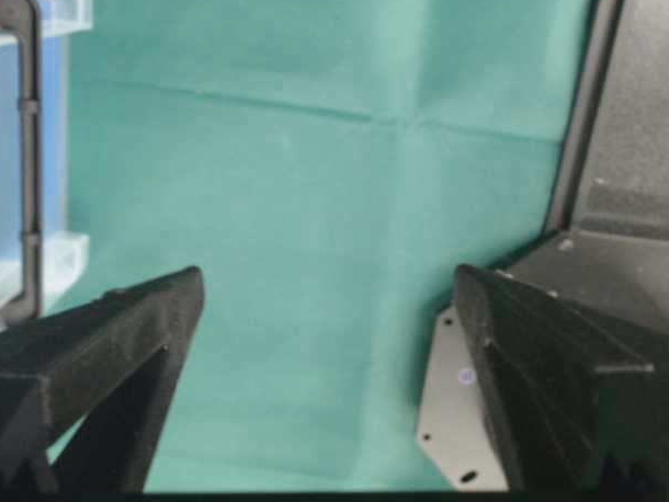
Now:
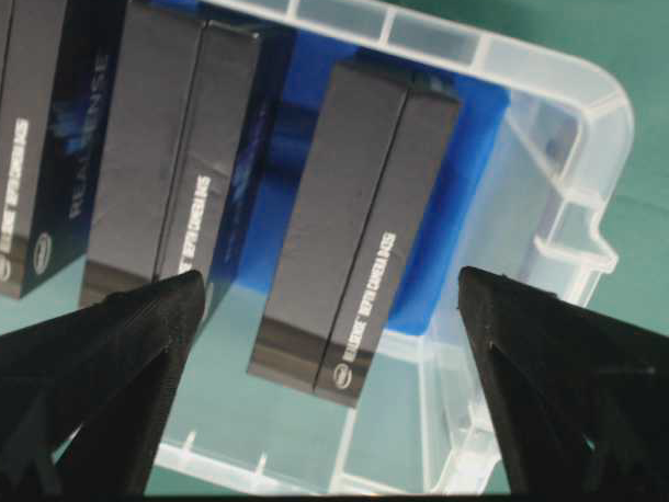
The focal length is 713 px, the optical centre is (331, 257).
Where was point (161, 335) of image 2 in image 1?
on the gripper
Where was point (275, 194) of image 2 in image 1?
out of view
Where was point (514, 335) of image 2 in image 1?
on the gripper
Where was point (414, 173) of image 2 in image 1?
out of view
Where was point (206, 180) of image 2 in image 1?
out of view
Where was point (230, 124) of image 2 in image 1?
out of view
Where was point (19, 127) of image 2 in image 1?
out of view
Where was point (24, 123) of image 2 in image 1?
out of view
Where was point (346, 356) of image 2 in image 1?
out of view
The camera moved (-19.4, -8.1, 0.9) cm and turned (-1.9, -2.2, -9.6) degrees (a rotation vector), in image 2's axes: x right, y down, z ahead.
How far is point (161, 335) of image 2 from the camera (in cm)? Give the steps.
Same point in image 1: it moves with the camera, so can't triangulate
Depth ≈ 13.2 cm
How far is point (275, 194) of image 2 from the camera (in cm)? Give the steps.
Same point in image 1: out of view, so can't triangulate
Depth ≈ 39.1 cm
